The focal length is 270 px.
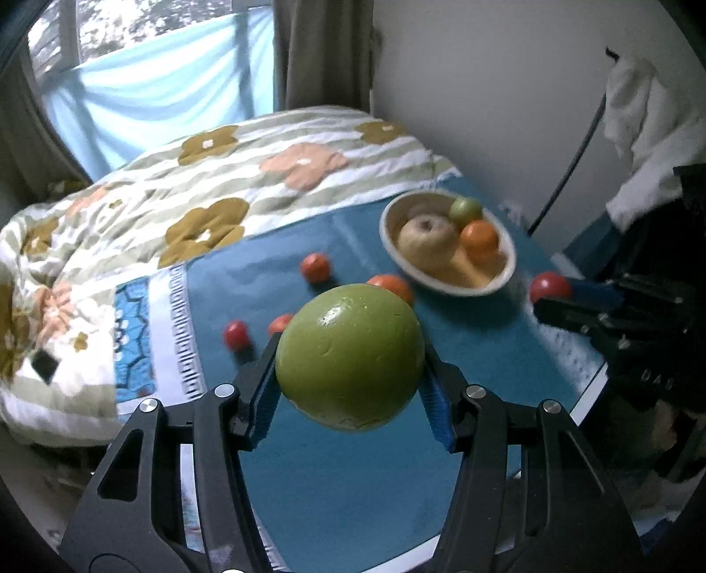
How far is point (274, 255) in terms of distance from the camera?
35.6 centimetres

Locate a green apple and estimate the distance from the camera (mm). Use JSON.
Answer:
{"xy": [351, 357], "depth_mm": 75}

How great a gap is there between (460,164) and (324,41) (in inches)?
36.55

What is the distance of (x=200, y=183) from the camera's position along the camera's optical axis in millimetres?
761

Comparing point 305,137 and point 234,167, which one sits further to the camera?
point 305,137

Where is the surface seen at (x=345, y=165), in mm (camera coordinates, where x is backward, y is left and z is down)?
(-854, 18, -346)

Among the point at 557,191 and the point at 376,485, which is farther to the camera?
the point at 557,191

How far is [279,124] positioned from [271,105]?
472 millimetres

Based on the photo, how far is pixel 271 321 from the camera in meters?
0.294

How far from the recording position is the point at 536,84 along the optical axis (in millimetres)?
564

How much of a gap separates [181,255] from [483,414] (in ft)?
2.319

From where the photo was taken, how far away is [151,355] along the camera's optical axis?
246 millimetres

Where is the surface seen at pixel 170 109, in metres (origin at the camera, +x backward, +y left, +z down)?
(-1.004, 0.945, -0.841)

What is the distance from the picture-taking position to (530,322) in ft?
1.004

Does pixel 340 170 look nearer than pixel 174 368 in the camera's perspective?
No

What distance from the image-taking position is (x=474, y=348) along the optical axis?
28.2cm

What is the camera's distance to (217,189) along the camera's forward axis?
729 mm

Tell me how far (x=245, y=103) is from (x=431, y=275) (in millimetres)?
1474
